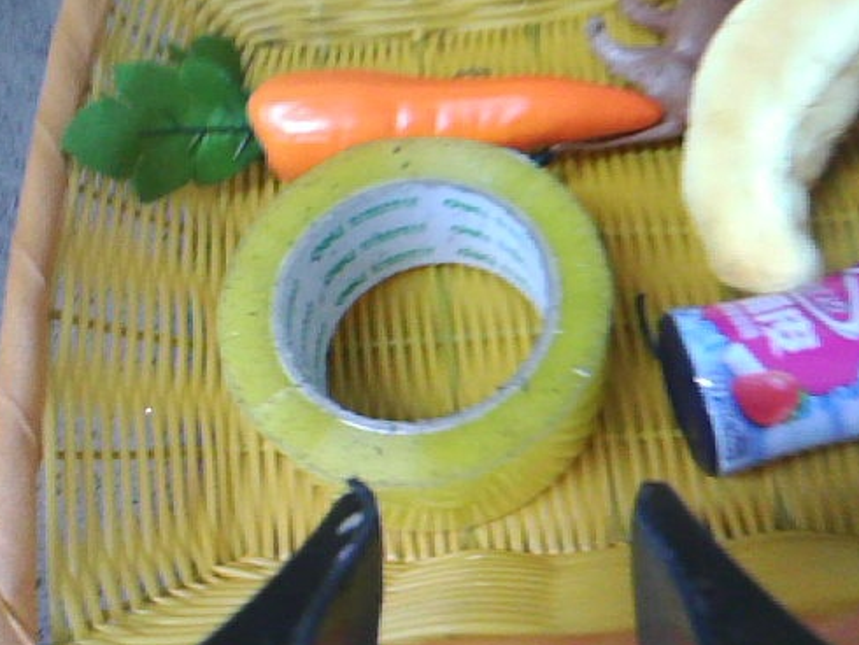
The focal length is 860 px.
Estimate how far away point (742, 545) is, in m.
0.241
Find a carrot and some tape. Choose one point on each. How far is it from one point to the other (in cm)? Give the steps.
Carrot: at (307, 114), depth: about 29.3 cm
Tape: at (390, 209), depth: about 27.0 cm
Gap in the image plane: about 4.7 cm
Depth gap = 29.3 - 27.0 = 2.3 cm
Total distance = sqrt(gap in the image plane^2 + depth gap^2) = sqrt(4.7^2 + 2.3^2) = 5.2 cm
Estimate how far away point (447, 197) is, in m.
0.264
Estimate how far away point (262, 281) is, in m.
0.248
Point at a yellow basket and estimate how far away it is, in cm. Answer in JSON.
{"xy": [132, 482], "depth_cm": 24.9}
